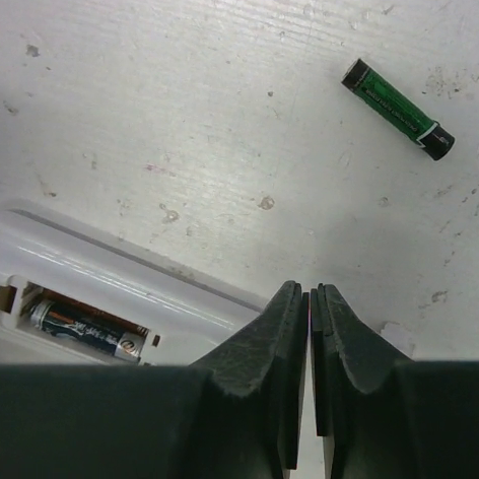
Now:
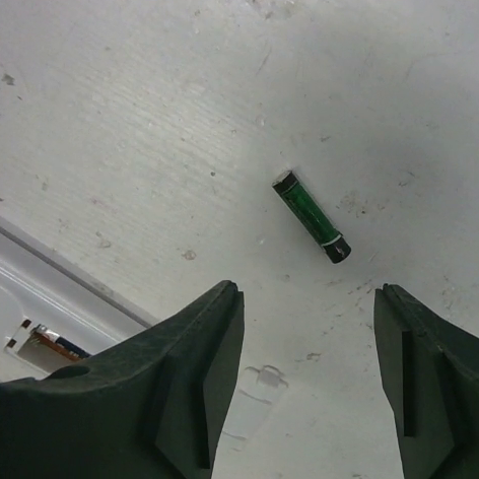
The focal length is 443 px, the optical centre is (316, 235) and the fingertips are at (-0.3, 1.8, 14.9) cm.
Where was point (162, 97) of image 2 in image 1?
[195, 18]
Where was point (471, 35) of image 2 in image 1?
out of view
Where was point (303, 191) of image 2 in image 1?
[380, 77]
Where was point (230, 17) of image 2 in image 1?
out of view
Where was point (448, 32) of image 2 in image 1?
out of view
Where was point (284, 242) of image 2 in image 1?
[371, 156]
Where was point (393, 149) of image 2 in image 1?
out of view
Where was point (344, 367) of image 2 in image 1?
out of view
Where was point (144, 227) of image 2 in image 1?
[209, 183]
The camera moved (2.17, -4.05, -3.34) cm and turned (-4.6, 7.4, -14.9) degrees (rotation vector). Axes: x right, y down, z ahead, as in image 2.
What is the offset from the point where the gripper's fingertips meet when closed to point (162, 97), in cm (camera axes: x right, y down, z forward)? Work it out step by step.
Match in image 1: (195, 18)
Lens distortion: small
With the camera's turn undone = (195, 18) rotated by (4.6, -7.4, 14.9) degrees = (195, -71)
Parallax in y = -71 - 97 = -168 px
Pixels from centre = -71 - 235 = -306 px
Depth = (focal length * move down - pixels from centre * move ahead) / parallax = (443 * (-4.05) - (-306) * (-3.34)) / (-168) = (-1794.15 - 1022.04) / (-168) = -2816.19 / (-168) = 16.8 cm
Right of the camera = (x - centre x) * depth / focal length = (162 - 316) * 16.8 / 443 = -5.8 cm
Down from the camera = (y - centre y) * depth / focal length = (97 - 235) * 16.8 / 443 = -5.2 cm
From the fingertips = (right, down, depth) - fingertips = (-5.8, -5.2, 16.8) - (-0.3, 1.8, 14.9) = (-5.5, -7.0, 1.9) cm
If I closed now, would that point be between the fingertips? no
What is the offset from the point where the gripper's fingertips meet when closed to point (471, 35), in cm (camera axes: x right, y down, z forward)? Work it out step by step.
Match in image 1: out of view, so can't triangulate
Estimated depth: about 15.8 cm
Right of the camera = (x - centre x) * depth / focal length = (471 - 316) * 15.8 / 443 = 5.5 cm
Down from the camera = (y - centre y) * depth / focal length = (35 - 235) * 15.8 / 443 = -7.1 cm
From the fingertips = (right, down, depth) - fingertips = (5.5, -7.1, 15.8) - (-0.3, 1.8, 14.9) = (5.8, -8.9, 0.9) cm
If I closed now, would that point be between the fingertips? no
